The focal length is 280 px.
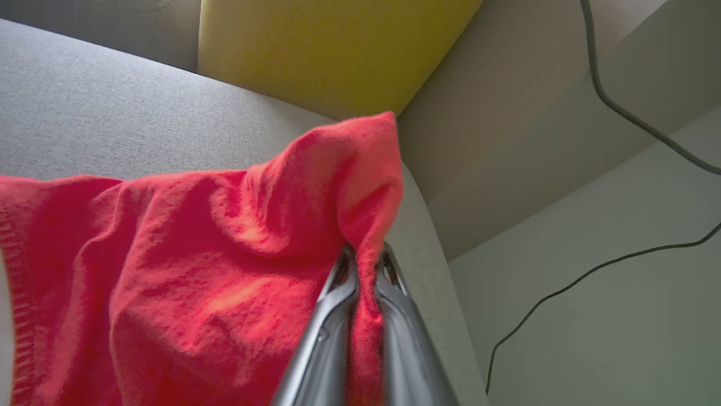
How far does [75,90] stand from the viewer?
0.211 meters

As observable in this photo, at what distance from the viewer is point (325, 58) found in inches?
13.62

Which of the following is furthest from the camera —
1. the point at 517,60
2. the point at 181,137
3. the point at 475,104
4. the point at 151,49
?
the point at 151,49

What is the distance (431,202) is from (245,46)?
302 mm

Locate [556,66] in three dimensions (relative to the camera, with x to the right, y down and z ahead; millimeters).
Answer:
(176, -124, 246)

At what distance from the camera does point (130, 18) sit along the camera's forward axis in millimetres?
344

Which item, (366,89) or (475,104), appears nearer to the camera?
(475,104)

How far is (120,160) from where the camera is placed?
0.195 metres

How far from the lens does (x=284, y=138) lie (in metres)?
0.309

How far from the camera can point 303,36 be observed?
1.058 ft

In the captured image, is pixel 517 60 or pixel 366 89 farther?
pixel 366 89

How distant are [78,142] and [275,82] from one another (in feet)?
0.748

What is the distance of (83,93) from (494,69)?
1.237 feet

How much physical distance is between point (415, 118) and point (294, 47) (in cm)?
18.2

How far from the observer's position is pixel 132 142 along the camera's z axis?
0.208m

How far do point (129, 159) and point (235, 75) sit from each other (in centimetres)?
20.4

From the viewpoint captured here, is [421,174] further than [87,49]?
Yes

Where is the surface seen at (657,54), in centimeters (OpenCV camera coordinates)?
(24.5, -12.4, 21.8)

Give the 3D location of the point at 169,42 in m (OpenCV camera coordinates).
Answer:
(-0.267, -0.226, 0.379)

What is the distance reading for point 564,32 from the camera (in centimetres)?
24.0

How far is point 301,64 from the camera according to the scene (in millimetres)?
348

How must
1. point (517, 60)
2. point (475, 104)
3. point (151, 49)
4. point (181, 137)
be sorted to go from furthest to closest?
point (151, 49), point (475, 104), point (517, 60), point (181, 137)

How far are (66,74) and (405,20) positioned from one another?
328mm
